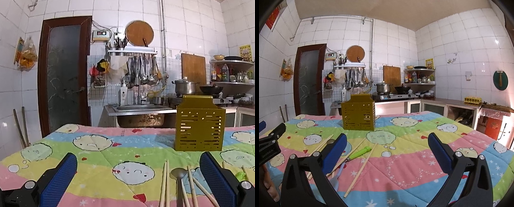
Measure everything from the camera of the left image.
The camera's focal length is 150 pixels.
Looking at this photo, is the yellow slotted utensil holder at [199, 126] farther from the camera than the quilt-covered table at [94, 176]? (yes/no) Yes
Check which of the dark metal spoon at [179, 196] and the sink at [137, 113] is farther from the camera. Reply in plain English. Comparing the sink at [137, 113] and the dark metal spoon at [179, 196], the more distant object is the sink.
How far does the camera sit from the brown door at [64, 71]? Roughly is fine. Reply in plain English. The camera sees the brown door at [64, 71] at a depth of 5 ft.
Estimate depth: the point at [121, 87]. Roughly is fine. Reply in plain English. Judging by eye, the point at [121, 87] is 6 ft from the camera.
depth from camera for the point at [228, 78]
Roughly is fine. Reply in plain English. The distance between the camera and the point at [228, 78] comes out to 6 ft.
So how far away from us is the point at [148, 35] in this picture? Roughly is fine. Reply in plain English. The distance between the lens and the point at [148, 35] is 6 ft.
